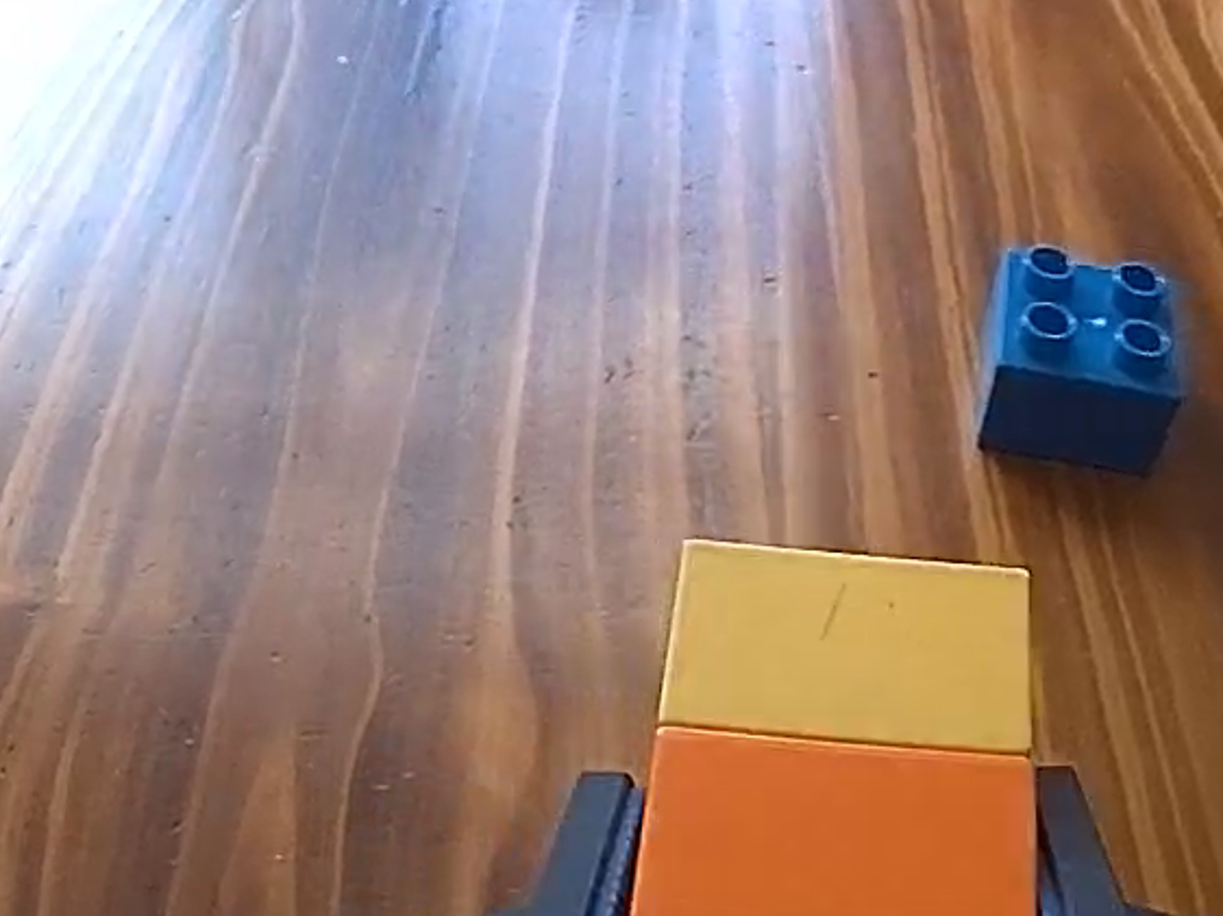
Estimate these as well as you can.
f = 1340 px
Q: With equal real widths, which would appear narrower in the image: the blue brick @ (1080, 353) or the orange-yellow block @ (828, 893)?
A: the blue brick
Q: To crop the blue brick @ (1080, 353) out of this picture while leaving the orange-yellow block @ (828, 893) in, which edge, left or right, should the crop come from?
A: right
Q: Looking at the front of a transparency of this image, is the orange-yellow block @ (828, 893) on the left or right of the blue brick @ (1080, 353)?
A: left
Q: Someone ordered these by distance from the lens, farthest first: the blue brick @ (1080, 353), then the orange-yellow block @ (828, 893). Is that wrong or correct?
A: correct
